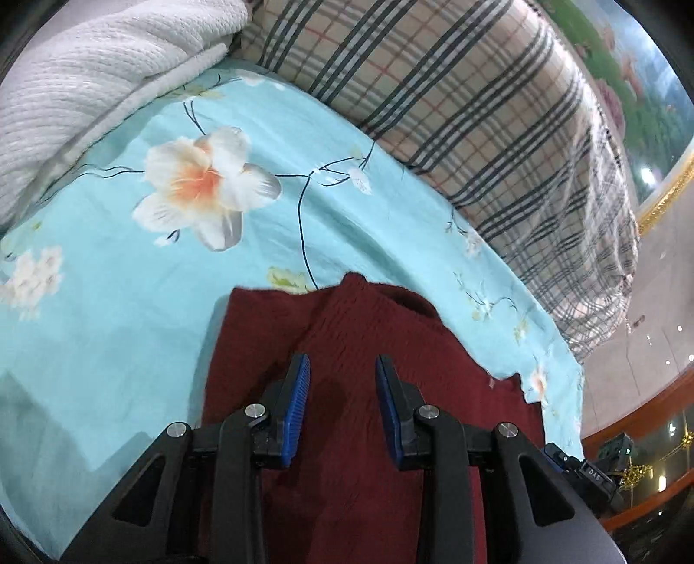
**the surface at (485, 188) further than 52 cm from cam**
No.

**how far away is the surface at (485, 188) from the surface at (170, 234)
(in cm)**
37.9 cm.

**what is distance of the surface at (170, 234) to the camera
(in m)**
0.131 m.

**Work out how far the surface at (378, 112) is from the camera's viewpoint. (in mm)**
273 mm.

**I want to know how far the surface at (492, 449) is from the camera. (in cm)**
6.1 cm.

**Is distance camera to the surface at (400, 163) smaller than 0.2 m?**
No.

